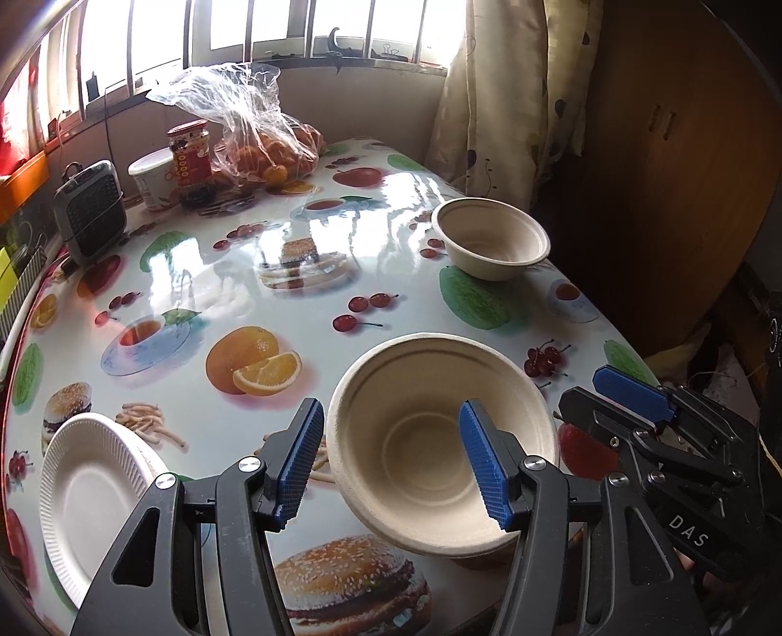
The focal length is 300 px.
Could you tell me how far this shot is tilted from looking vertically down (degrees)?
42
